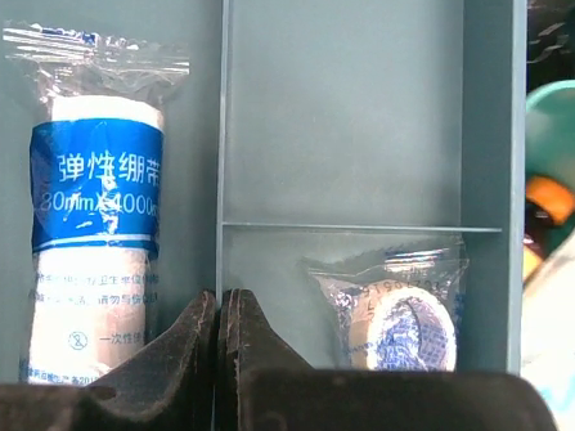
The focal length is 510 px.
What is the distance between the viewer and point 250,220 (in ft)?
0.50

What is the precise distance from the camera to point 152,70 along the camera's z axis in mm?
148

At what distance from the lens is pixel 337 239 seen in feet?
0.51

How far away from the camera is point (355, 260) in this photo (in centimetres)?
15.3

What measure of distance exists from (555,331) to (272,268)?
0.660 feet

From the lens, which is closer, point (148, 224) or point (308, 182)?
point (148, 224)

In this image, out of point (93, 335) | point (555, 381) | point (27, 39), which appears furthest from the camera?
point (555, 381)

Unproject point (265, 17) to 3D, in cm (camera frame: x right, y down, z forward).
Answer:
(-0.7, -6.1, 15.8)

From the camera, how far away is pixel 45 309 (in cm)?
12.3

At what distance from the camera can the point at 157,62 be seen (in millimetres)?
149

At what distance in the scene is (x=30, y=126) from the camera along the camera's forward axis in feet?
0.47

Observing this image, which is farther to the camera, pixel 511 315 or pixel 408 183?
pixel 408 183

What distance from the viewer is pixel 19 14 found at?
147mm

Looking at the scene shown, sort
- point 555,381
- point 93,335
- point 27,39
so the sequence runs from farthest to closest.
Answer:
1. point 555,381
2. point 27,39
3. point 93,335

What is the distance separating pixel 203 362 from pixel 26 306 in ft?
0.27

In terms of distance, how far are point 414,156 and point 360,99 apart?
0.02 meters

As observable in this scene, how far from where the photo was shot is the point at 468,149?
0.16 metres

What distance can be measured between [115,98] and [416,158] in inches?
3.56

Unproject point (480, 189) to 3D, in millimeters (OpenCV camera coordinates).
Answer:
(56, -7, 151)

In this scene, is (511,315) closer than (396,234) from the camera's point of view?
Yes

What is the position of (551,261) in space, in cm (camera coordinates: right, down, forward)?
(15.0, 2.7, 29.7)

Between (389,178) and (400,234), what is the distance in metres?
0.02

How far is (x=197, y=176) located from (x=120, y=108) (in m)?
0.03
